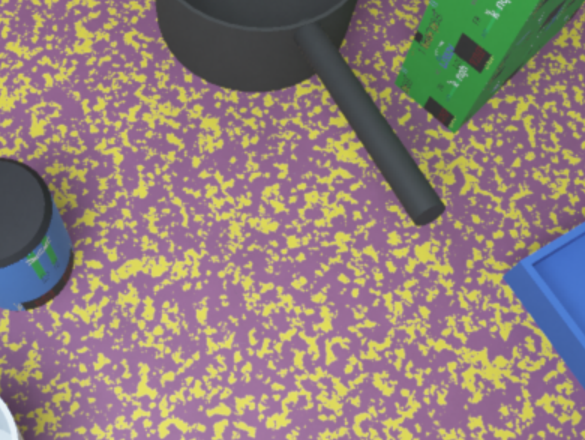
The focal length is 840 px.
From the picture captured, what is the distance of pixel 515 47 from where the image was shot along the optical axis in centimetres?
57.7

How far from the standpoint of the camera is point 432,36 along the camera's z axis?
23.83 inches

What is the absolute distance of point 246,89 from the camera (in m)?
0.668

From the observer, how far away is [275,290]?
61.9 cm
